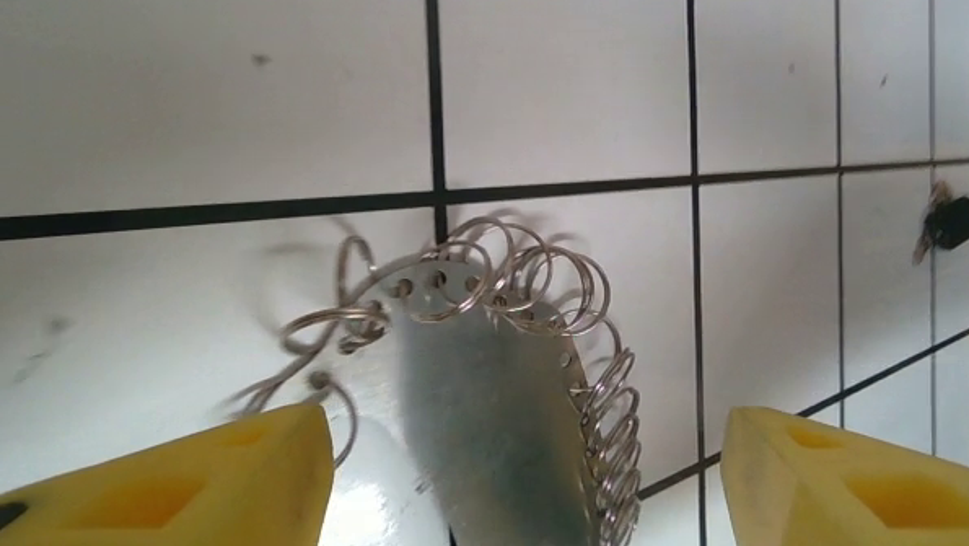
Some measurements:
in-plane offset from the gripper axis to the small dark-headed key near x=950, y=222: 22 centimetres to the right, 9 centimetres down.
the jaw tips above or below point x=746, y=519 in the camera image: Above.
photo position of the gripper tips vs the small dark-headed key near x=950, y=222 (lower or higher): Lower.
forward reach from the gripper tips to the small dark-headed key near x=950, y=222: 23 centimetres.
